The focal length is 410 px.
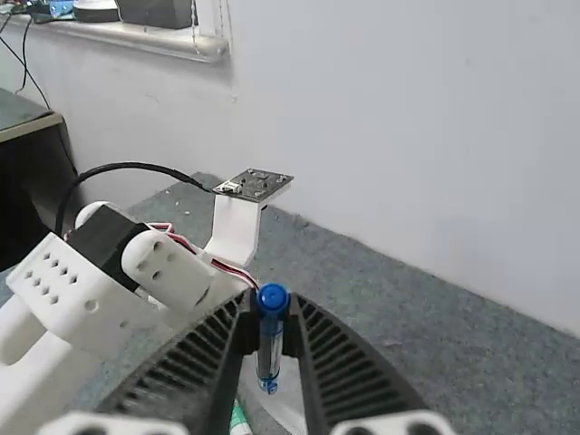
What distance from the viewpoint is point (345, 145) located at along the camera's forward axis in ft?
1.943

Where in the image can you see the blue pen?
(269, 336)

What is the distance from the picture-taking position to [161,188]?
99.1cm

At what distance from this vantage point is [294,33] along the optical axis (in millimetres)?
568

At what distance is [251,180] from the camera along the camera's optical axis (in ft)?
0.898

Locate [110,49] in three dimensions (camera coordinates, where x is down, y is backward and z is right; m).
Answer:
(-0.371, -0.901, -0.416)

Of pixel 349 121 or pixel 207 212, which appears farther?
pixel 207 212

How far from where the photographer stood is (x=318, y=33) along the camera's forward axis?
54.4 centimetres

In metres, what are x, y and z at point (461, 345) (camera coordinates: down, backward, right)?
(0.142, -0.457, 0.180)

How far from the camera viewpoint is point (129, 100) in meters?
0.946

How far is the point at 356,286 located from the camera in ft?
1.740

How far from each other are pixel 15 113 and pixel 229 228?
4.395ft

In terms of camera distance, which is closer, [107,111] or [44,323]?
[44,323]

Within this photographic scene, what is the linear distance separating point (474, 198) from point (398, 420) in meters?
0.471

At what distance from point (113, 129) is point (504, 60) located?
3.124 feet

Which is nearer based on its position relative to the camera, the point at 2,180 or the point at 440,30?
the point at 440,30

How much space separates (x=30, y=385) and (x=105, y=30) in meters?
0.838

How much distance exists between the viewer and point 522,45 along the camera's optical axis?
15.69 inches
